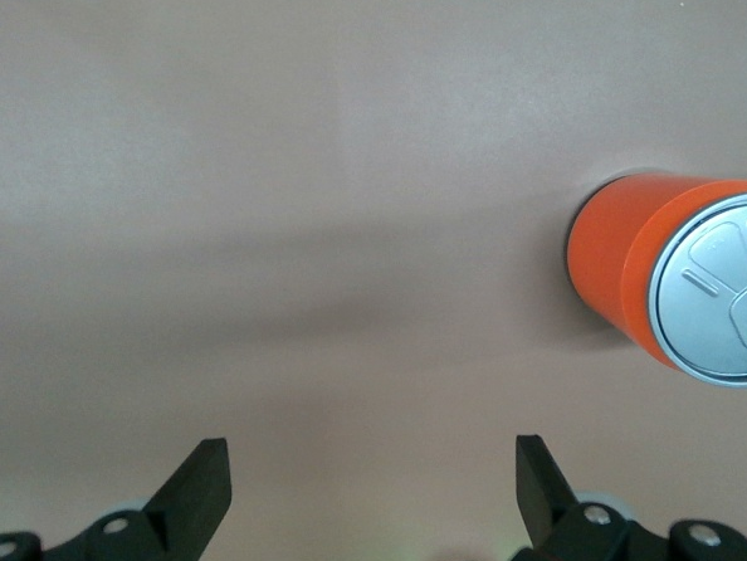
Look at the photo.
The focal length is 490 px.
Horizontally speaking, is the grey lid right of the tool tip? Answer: Yes
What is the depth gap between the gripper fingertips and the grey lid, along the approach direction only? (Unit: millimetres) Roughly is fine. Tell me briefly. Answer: 232 millimeters or so.
